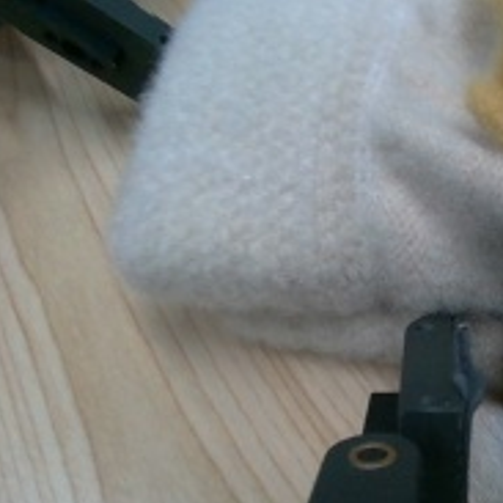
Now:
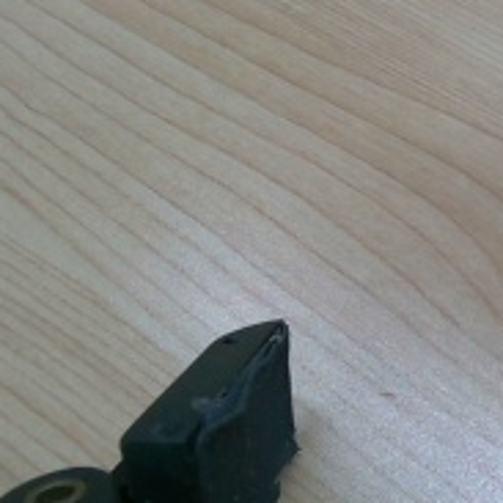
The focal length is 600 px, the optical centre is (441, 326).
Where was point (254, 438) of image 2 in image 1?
on the gripper
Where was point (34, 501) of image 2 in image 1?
on the gripper
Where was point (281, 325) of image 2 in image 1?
on the gripper
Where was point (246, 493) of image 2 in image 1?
on the gripper
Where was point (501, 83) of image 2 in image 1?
out of view
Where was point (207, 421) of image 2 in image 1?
on the gripper
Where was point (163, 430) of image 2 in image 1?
on the gripper
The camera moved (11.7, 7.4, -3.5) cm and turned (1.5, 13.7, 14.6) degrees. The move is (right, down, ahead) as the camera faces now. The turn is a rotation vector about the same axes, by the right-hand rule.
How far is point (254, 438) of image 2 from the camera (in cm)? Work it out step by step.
Same point in image 1: it moves with the camera, so can't triangulate
Depth ≈ 7.6 cm
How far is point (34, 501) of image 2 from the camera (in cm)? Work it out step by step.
Same point in image 1: it moves with the camera, so can't triangulate
Depth ≈ 6.0 cm
